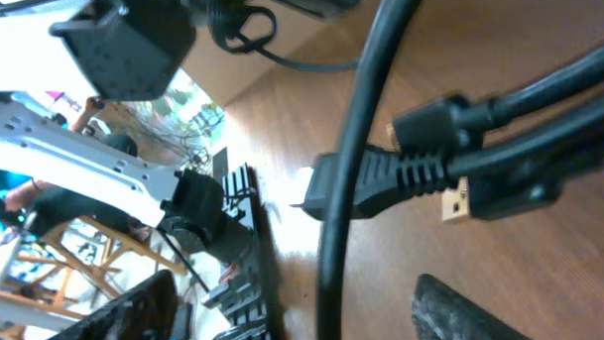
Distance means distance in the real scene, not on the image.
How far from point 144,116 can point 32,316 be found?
1.635 meters

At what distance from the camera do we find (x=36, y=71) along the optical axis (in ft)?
0.767

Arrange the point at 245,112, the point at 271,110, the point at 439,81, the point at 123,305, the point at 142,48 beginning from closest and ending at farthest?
the point at 123,305, the point at 142,48, the point at 439,81, the point at 271,110, the point at 245,112

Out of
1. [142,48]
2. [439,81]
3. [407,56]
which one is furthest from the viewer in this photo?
[407,56]

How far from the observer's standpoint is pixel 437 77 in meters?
0.513

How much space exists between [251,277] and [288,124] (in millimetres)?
347

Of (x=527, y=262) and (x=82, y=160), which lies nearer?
(x=527, y=262)

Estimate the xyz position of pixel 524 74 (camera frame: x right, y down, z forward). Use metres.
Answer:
(0.294, -0.126, 0.426)

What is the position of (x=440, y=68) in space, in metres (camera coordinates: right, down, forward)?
(0.225, -0.164, 0.523)

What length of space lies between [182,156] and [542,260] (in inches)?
107.92

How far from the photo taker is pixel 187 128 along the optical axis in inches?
105.90

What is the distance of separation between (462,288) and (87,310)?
8.561ft

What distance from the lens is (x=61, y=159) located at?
0.330 metres

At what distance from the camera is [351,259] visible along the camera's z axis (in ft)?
1.332

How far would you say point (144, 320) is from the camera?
0.244ft

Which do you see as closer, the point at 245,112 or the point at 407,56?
the point at 407,56

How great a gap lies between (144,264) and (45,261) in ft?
2.198

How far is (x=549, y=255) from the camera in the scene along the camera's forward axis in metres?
0.293

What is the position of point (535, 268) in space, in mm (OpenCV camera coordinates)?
(212, 90, 293)

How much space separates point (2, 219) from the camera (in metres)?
1.249

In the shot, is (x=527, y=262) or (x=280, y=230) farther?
(x=280, y=230)

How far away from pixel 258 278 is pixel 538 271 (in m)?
0.313

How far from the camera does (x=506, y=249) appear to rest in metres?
0.316
